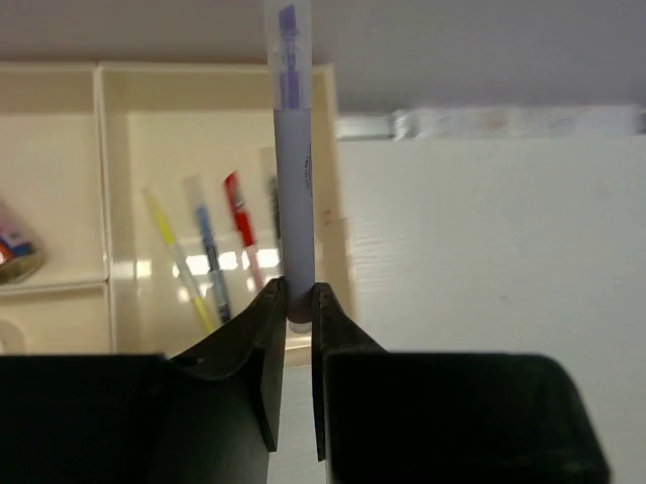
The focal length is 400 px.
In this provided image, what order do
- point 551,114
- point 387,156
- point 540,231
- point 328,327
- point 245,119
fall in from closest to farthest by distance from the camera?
point 328,327 < point 245,119 < point 387,156 < point 540,231 < point 551,114

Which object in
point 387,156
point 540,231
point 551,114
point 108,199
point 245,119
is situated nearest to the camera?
point 108,199

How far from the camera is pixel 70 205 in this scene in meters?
0.321

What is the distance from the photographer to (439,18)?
268mm

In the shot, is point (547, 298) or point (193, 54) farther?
point (547, 298)

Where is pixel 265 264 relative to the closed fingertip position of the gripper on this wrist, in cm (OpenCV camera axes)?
(-3.8, 0.0, 19.9)

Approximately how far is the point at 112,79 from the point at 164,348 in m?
0.210

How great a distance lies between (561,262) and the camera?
0.413 metres

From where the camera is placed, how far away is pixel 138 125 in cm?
33.9

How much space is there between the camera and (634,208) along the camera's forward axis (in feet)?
1.445

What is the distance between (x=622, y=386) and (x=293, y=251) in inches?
18.02

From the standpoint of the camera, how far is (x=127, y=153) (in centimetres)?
32.6

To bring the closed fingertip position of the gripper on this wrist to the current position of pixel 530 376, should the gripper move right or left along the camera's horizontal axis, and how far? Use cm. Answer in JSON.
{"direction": "right", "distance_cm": 2.3}

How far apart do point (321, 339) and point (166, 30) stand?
0.816 ft

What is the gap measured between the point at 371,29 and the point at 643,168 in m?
0.386

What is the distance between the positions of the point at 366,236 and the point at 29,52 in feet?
0.951

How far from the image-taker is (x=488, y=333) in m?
0.386

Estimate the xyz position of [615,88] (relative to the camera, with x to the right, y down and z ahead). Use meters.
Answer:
(0.317, -0.167, 0.414)

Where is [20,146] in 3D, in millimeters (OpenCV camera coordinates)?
(-240, -81, 319)

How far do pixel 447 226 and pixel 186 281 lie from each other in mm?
251

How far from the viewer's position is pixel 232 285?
1.116 ft

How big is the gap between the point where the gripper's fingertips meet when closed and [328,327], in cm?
5.4

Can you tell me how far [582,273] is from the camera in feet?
1.367

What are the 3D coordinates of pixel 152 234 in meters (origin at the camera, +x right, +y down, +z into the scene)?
(-0.136, -0.010, 0.331)

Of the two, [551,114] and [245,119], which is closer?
[245,119]

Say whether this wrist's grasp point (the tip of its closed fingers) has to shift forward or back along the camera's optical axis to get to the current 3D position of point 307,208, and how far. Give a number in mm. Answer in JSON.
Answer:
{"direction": "back", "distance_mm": 28}

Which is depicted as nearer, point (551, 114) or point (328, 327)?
point (328, 327)
